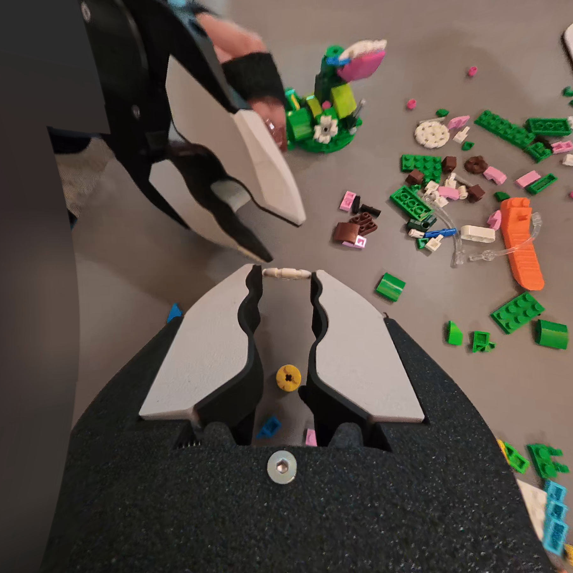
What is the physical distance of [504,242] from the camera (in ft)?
0.645

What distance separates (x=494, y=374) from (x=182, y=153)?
0.240m

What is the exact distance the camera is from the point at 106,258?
0.203 m

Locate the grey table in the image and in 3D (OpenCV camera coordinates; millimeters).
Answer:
(366,266), at (60, -15, 194)

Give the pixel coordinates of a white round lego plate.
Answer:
(287, 273)

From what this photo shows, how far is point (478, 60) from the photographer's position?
0.263 meters

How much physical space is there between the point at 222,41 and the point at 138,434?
181 millimetres

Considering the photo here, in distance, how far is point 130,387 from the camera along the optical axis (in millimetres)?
67

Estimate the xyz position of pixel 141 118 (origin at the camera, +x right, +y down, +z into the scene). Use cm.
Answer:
(-7.8, -9.0, 13.8)

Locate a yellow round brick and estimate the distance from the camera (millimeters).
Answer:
(288,377), 163 millimeters

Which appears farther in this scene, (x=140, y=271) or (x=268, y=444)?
(x=140, y=271)

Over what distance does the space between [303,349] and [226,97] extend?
0.477 ft

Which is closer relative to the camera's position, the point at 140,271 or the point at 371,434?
the point at 371,434

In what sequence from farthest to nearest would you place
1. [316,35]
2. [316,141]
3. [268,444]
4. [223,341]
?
[316,35] → [316,141] → [268,444] → [223,341]

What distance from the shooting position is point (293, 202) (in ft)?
0.415

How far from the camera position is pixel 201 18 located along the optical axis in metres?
0.133

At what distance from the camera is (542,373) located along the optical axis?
0.166 meters

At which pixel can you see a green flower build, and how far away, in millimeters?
[323,119], 204 millimeters

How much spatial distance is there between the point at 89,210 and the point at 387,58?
325 millimetres

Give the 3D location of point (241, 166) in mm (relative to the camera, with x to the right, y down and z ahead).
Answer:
(-22, -57, 122)

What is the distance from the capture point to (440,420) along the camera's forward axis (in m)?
0.061
